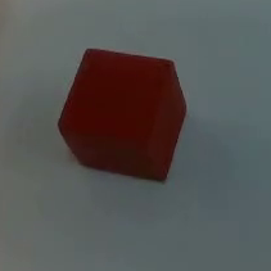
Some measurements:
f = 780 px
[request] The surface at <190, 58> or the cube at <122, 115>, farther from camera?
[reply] the surface at <190, 58>
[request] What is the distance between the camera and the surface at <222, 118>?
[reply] ~17.1 in
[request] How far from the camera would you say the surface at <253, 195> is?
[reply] ~16.1 in
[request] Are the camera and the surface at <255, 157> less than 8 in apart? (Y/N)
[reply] N
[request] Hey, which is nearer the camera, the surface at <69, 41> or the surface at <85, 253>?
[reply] the surface at <85, 253>
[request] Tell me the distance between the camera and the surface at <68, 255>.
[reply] ~16.4 in
